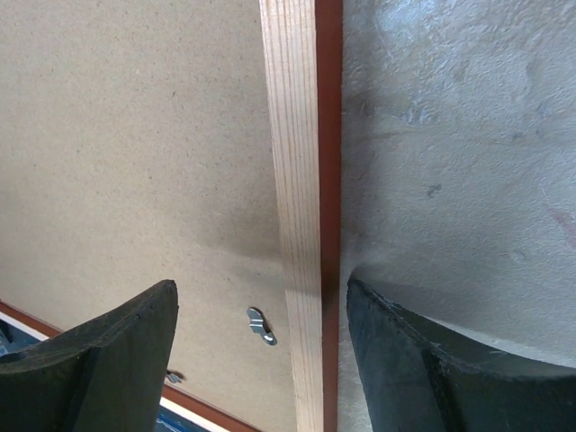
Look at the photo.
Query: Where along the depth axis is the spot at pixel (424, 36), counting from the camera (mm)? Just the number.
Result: 99
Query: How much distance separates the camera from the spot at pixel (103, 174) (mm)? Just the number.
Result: 183
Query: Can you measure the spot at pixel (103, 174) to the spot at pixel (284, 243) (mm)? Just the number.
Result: 103
